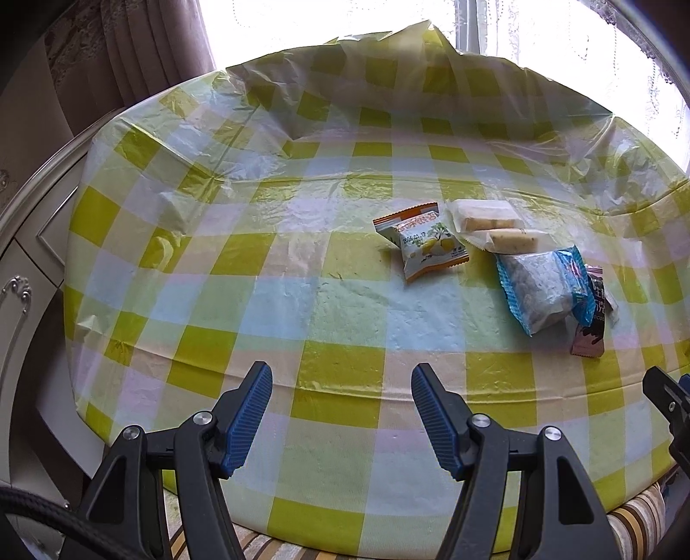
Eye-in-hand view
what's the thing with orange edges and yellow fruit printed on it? It's a small sealed snack packet.
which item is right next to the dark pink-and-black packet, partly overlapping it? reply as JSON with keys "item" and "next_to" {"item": "blue-edged packet", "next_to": "dark pink-and-black packet"}
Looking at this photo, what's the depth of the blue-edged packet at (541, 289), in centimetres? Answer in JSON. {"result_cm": 15.2}
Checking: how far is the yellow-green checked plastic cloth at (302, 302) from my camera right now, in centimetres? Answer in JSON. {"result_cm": 20.6}
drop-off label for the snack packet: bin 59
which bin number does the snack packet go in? The snack packet goes in bin 59.
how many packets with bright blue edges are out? just one
